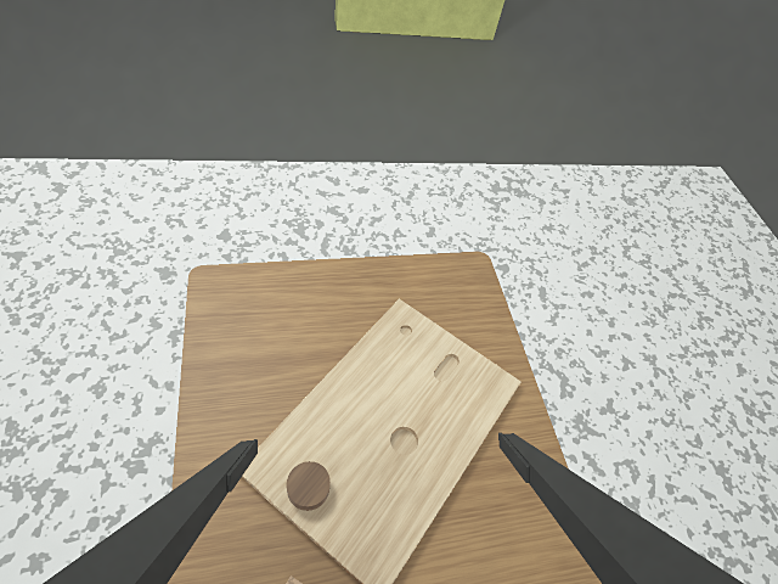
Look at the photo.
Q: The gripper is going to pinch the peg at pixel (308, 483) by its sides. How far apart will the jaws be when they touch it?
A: 3cm
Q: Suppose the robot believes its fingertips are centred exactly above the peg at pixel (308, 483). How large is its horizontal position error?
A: 5cm
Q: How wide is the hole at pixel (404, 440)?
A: 2cm
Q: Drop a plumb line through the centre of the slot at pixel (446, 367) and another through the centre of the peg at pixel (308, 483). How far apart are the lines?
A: 15cm
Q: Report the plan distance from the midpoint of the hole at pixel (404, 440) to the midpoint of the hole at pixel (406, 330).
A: 10cm
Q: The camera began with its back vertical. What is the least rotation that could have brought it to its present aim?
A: 53 deg
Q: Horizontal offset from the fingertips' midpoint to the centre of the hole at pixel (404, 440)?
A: 9cm
